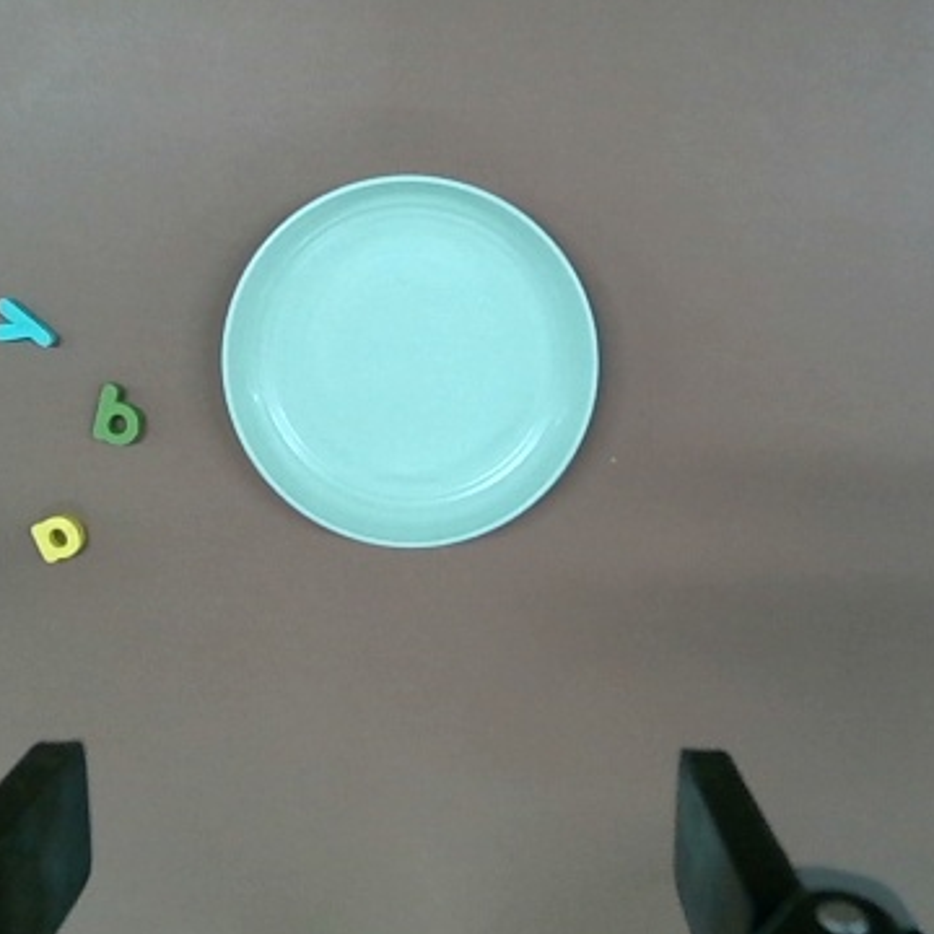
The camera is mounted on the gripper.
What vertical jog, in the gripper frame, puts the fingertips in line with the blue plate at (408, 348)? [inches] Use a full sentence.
In the gripper frame, the vertical correction needed to align with the blue plate at (408, 348) is 1.8 inches up.

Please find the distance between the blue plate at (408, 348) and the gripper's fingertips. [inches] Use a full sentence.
The distance from the fingertips to the blue plate at (408, 348) is 15.7 inches.

